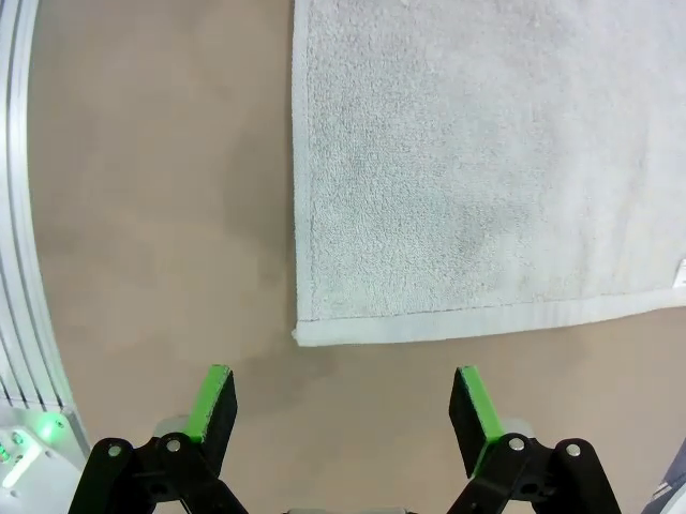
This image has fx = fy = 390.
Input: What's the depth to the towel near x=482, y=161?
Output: 0.178 m
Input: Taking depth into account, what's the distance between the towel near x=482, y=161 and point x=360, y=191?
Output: 0.063 m
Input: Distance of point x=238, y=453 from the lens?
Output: 0.206 m
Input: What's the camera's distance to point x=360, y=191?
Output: 0.175 m
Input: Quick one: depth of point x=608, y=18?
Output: 0.164 m
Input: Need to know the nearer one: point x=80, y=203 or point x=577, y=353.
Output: point x=80, y=203
